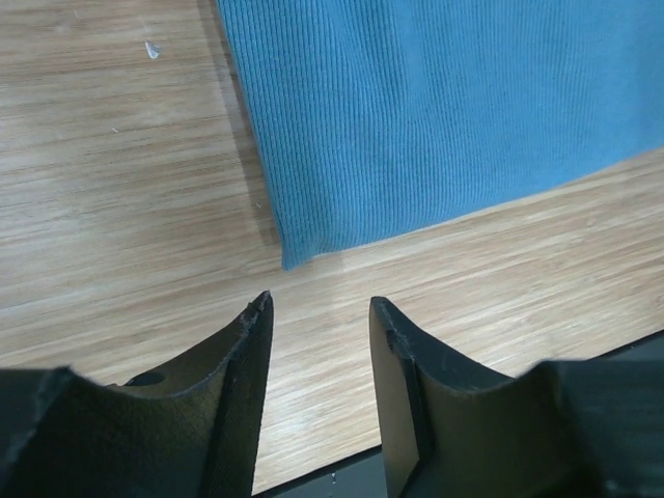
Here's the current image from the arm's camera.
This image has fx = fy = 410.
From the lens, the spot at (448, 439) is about 57 mm away.
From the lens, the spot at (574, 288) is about 243 mm away.
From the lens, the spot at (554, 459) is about 35 mm away.
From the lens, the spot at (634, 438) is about 31 mm away.
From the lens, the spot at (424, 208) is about 156 mm away.
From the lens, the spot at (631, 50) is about 163 mm away.
